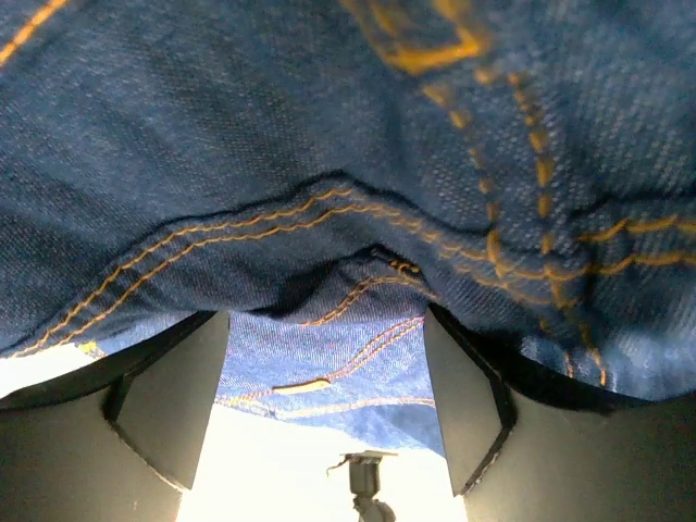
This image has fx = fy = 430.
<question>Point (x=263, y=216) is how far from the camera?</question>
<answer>110mm</answer>
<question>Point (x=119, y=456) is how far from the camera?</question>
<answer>78mm</answer>
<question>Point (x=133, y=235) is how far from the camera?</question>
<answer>121mm</answer>
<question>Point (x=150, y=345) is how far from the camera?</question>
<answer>103mm</answer>
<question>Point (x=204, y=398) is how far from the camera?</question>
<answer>125mm</answer>
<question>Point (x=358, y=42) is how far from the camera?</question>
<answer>79mm</answer>
